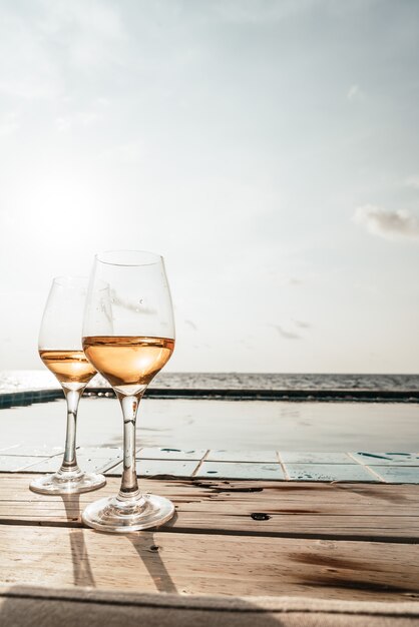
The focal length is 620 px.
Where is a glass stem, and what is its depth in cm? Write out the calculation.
Location: (128, 447)
Opposite edges: (128, 498), (129, 396)
Span in pixels = sqrt((129 - 128)^2 + (498 - 396)^2) = 102 px
True span: about 7.9 cm
Distance from the camera = focal length * true span / span in pixels = 620 * 7.9 / 102 = 48.0 cm
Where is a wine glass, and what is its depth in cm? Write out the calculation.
Location: (128, 367)
Opposite edges: (128, 250), (128, 531)
Span in pixels = 531 - 250 = 281 px
True span: about 22.4 cm
Distance from the camera = focal length * true span / span in pixels = 620 * 22.4 / 281 = 49.4 cm
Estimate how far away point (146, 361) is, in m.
0.498
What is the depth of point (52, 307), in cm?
62.5
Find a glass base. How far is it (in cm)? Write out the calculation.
Location: (128, 513)
Opposite edges: (81, 518), (173, 509)
Span in pixels = sqrt((173 - 81)^2 + (518 - 509)^2) = 92 px
True span: about 6.8 cm
Distance from the camera = focal length * true span / span in pixels = 620 * 6.8 / 92 = 45.8 cm
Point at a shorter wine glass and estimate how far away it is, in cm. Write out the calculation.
Location: (69, 379)
Opposite edges: (63, 276), (69, 493)
Span in pixels = sqrt((69 - 63)^2 + (493 - 276)^2) = 217 px
True span: about 21.5 cm
Distance from the camera = focal length * true span / span in pixels = 620 * 21.5 / 217 = 61.4 cm
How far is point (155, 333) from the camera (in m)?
0.495
